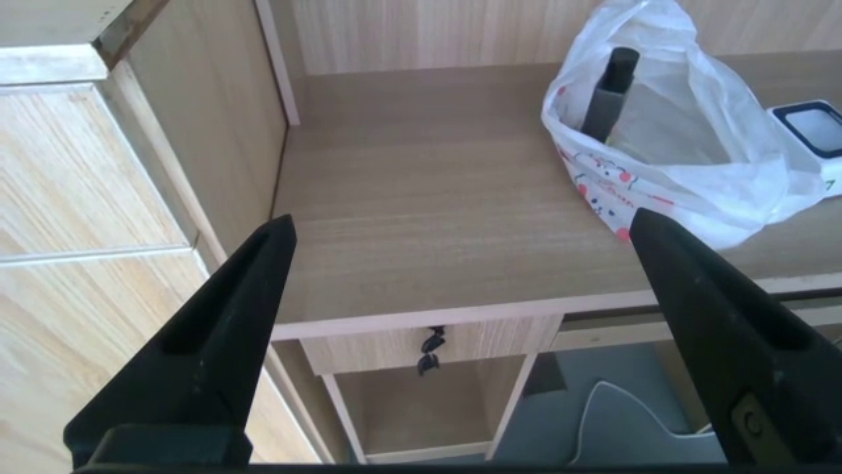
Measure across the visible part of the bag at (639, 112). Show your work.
Real size ≈ 30.4 cm
Opposite edges: (576, 37), (746, 238)
Apparent size = √((746 - 576)² + (238 - 37)²) = 263 px
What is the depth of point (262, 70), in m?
0.51
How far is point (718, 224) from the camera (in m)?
0.41
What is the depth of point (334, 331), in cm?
44.1
